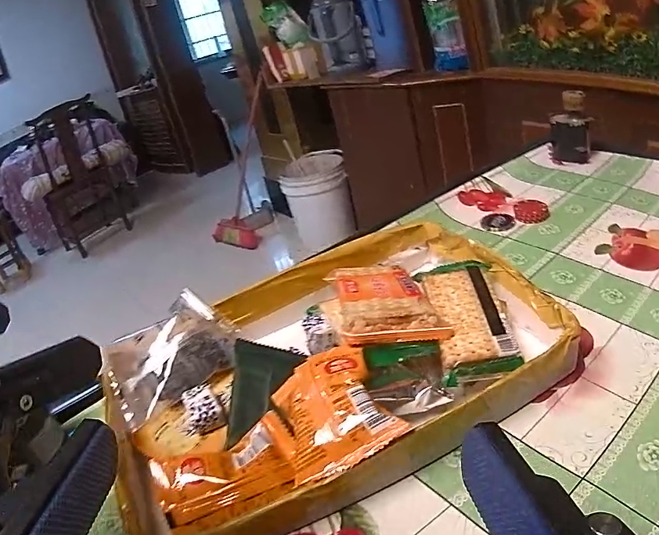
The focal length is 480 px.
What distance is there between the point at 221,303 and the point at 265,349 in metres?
0.067

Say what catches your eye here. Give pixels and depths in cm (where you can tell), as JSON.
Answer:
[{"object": "dark green wrapper", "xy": [253, 390], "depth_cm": 29.2}, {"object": "clear bag", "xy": [190, 357]}, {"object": "shallow yellow tray", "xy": [566, 335], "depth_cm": 26.2}, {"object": "dark bottle", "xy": [572, 132], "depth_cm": 56.2}]

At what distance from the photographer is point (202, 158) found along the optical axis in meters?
3.809

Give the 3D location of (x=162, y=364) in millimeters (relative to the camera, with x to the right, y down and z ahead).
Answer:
(-112, 65, 306)

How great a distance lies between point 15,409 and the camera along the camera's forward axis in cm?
12.0

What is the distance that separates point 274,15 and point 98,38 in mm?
3400

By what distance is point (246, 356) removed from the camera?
0.311 meters

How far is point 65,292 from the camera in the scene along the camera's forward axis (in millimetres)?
2462

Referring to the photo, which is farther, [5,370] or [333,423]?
[333,423]

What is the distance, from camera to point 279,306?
1.262 ft

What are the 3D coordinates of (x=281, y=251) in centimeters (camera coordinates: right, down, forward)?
(-22.4, -7.5, 225.4)

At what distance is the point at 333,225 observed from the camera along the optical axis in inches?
82.19

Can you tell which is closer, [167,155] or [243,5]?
[243,5]

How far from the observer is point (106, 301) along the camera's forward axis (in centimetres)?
223.2

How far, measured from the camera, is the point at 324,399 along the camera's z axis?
24.5cm

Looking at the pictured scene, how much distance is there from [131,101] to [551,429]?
471.2 cm

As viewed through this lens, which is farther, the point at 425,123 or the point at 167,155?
the point at 167,155

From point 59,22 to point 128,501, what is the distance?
205.62 inches
